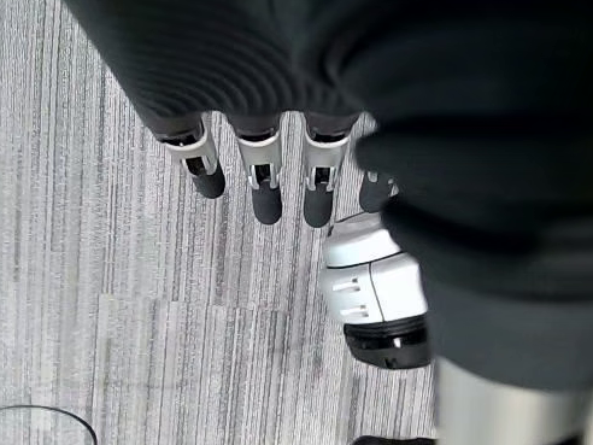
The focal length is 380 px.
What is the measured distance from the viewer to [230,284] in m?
0.595

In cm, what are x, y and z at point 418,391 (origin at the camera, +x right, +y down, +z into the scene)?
(19.9, 27.5, 58.7)

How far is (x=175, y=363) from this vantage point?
1.982 feet

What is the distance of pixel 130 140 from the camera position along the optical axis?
1.984 feet

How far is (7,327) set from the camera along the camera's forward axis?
0.627 metres

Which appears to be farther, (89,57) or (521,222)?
(89,57)

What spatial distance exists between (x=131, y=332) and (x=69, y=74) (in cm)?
41.3

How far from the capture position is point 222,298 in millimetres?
597

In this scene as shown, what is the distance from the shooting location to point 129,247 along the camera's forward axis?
1.993 feet

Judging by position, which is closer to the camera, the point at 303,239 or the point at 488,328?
the point at 488,328

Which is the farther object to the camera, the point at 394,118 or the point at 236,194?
the point at 236,194

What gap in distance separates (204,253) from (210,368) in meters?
0.190

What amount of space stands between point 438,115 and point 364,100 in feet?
0.047

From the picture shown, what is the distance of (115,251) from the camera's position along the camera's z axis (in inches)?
23.99

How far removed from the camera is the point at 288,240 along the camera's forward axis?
58.9 cm

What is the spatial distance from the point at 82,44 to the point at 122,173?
7.84 inches

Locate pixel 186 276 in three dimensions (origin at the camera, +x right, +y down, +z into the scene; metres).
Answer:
(-0.177, 0.088, 0.600)

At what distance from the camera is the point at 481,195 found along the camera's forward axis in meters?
0.071

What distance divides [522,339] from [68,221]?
0.680 metres

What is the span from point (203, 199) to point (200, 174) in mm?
451

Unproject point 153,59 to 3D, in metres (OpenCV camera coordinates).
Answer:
(-0.028, -0.031, 0.078)
